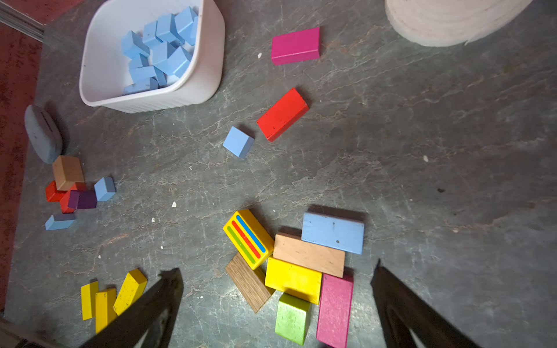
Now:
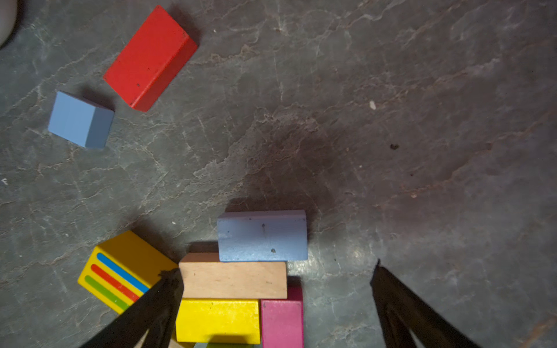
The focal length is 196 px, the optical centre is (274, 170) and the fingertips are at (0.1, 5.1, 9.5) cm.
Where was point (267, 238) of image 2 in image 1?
[335, 232]
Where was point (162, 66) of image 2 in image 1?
[289, 119]
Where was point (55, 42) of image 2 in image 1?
[232, 100]
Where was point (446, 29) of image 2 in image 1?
[493, 113]
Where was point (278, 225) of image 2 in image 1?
[343, 225]
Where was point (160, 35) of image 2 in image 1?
[291, 103]
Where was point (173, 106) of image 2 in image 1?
[288, 141]
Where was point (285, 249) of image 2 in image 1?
[346, 243]
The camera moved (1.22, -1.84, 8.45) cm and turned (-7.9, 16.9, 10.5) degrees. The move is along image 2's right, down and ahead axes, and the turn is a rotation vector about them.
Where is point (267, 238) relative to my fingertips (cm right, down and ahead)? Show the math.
Same point in image 1: (335, 232)
Lens distortion: small
Without the rotation = (335, 232) rotated by (7.9, -16.9, -10.5) degrees = (282, 195)
Disparity in y = 195 - 238 = -43 px
Pixels from centre = 195 - 170 = 25 px
Depth = (focal length × move down - pixels from centre × move ahead) / disparity = (196 × (-1.84) - 25 × 8.45) / (-43) = (-360.64 - 211.25) / (-43) = -571.89 / (-43) = 13.3 cm
Right of the camera ≈ -0.5 cm
Down from the camera ≈ 4.3 cm
From the fingertips = (right, down, depth) - fingertips = (-0.5, 4.3, 13.3) - (0.1, 5.1, 9.5) = (-0.6, -0.8, 3.8) cm
Between the fingers? no
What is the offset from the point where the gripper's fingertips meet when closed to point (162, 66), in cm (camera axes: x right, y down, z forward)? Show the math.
Same point in image 1: (289, 119)
Lens distortion: small
Without the rotation = (289, 119) rotated by (7.9, -16.9, -10.5) degrees = (217, 90)
Disparity in x = 217 - 162 = 55 px
Pixels from centre = 217 - 274 = -57 px
Depth = (focal length × move right - pixels from centre × move ahead) / disparity = (196 × 1.22 - (-57) × 8.45) / 55 = (239.12 - (-481.65)) / 55 = 720.77 / 55 = 13.1 cm
Right of the camera ≈ -7.5 cm
Down from the camera ≈ -6.5 cm
From the fingertips = (right, down, depth) - fingertips = (-7.5, -6.5, 13.1) - (0.1, 5.1, 9.5) = (-7.6, -11.6, 3.6) cm
Between the fingers? no
